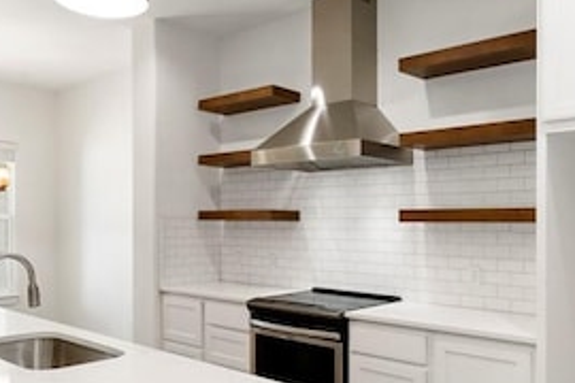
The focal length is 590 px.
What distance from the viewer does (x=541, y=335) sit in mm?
2421

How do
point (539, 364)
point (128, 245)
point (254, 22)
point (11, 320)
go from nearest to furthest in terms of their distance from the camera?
point (539, 364) < point (11, 320) < point (254, 22) < point (128, 245)

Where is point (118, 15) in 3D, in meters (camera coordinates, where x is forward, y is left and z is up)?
(1.57, 0.45, 0.47)

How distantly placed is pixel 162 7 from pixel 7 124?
3.02 m

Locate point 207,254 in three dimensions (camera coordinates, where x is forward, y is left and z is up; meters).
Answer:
(4.55, 0.62, -0.48)

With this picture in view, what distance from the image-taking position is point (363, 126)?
10.7ft

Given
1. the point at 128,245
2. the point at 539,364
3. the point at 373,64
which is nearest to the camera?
the point at 539,364

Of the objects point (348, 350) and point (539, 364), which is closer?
point (539, 364)

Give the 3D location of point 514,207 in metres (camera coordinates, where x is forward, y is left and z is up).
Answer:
(3.07, -1.19, -0.08)

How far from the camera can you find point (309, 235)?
13.3ft

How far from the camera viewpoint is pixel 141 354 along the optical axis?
225 centimetres

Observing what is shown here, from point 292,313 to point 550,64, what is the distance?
1824 millimetres

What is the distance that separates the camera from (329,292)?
3856 mm

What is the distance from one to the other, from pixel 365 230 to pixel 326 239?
1.05ft

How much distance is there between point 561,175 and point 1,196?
5594mm

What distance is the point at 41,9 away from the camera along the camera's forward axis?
4.02m

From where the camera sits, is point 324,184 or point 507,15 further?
point 324,184

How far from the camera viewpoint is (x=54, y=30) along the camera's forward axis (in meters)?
4.46

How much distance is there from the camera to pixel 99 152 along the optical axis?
19.5 feet

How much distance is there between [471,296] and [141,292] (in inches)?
88.9

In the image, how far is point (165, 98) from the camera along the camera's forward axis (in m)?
4.27

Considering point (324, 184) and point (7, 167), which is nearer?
point (324, 184)

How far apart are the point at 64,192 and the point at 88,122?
0.89m
